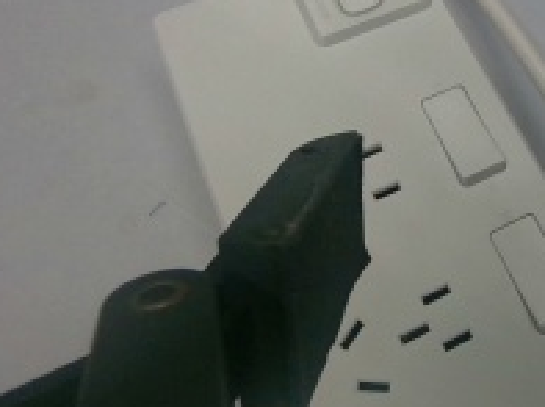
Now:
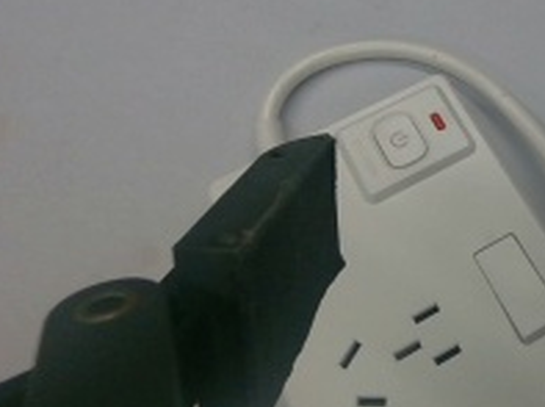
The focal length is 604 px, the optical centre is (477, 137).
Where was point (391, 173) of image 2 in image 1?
[344, 18]
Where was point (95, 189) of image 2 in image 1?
[30, 22]
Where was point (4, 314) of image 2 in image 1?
out of view
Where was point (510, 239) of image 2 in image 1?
[459, 92]
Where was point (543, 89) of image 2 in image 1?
out of view
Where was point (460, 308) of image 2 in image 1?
[403, 149]
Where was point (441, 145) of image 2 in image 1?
out of view
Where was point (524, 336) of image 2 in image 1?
[463, 177]
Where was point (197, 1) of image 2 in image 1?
out of view
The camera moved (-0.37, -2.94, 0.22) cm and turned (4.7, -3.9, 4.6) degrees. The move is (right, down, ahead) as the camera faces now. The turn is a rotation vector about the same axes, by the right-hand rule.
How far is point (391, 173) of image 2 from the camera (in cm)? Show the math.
In image 1: (344, 18)
Lens distortion: small
Corrected for the turn = (344, 18) rotated by (-4.7, 3.9, -4.6) degrees = (381, 79)
Disparity in y = 79 − 173 = -94 px
Pixels from centre = 79 − 137 = -58 px
Depth = (focal length × move down − pixels from centre × move ahead) ÷ disparity = (604 × (-2.94) − (-58) × 0.22) ÷ (-94) = (-1775.76 − (-12.76)) ÷ (-94) = -1763 ÷ (-94) = 18.8 cm
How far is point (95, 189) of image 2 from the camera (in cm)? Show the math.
In image 1: (30, 22)
Lens distortion: small
Corrected for the turn = (30, 22) rotated by (-4.7, 3.9, -4.6) degrees = (89, 109)
Disparity in y = 109 − 189 = -80 px
Pixels from centre = 109 − 137 = -28 px
Depth = (focal length × move down − pixels from centre × move ahead) ÷ disparity = (604 × (-2.94) − (-28) × 0.22) ÷ (-80) = (-1775.76 − (-6.16)) ÷ (-80) = -1769.6 ÷ (-80) = 22.1 cm
